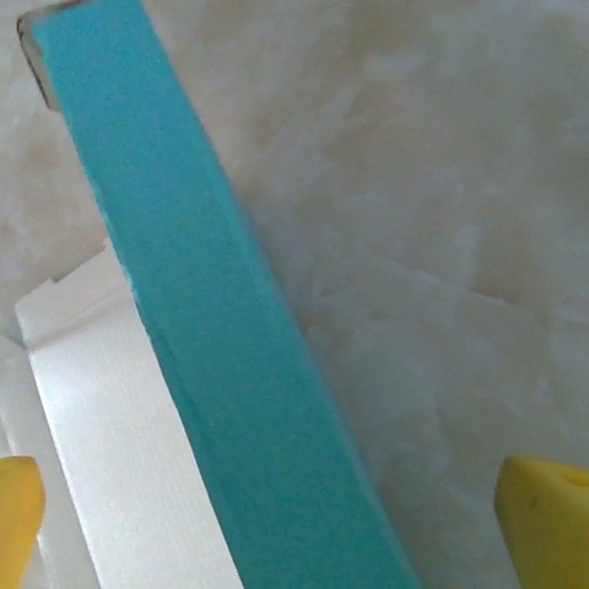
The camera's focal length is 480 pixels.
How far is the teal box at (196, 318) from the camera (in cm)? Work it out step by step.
Physical size ≈ 2.7 cm
Opposite edges: (152, 339), (274, 281)
Size in pixels = sqrt((274 - 152)^2 + (339 - 281)^2) = 135 px
Depth = focal length * physical size / size in pixels = 480 * 2.7 / 135 = 9.6 cm
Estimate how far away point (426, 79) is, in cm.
20.7
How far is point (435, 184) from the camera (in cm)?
20.2
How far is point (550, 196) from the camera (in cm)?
18.5
